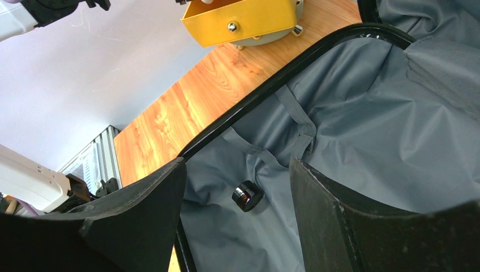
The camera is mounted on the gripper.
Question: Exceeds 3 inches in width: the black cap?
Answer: no

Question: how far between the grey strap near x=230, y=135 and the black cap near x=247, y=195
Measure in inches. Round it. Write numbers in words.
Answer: four inches

